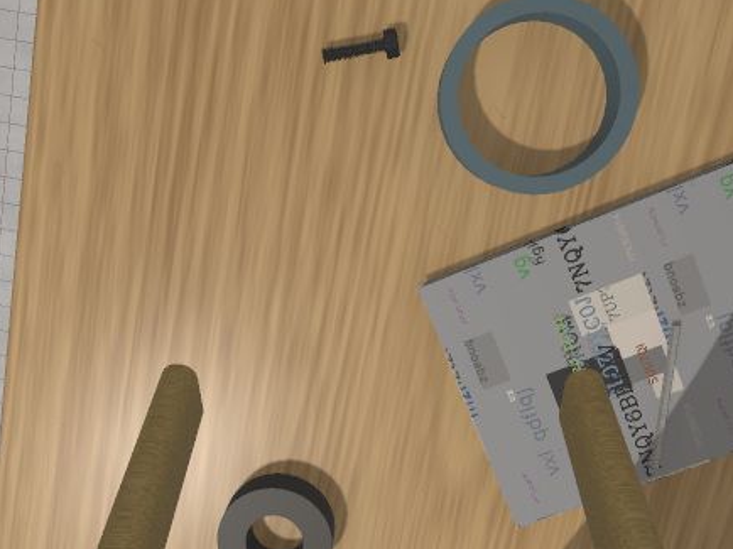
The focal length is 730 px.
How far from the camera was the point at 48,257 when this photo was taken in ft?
1.30

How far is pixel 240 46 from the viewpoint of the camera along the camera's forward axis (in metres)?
0.38

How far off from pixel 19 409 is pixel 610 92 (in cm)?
36.1

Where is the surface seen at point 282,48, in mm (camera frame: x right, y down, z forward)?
(-43, -115, 374)

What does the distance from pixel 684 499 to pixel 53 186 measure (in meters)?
0.38

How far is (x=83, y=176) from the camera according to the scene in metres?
0.39

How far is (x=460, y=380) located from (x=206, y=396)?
0.459ft

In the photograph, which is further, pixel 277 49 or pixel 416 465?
pixel 416 465

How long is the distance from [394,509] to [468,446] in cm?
5.6

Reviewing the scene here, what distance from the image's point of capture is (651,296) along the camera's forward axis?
0.38 m

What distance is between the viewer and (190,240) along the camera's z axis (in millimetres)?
393

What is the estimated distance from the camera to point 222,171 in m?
0.39

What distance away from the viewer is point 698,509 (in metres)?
0.41

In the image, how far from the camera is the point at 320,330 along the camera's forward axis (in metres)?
0.40

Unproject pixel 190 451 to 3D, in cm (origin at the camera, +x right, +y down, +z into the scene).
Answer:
(-2.9, 2.9, 11.9)
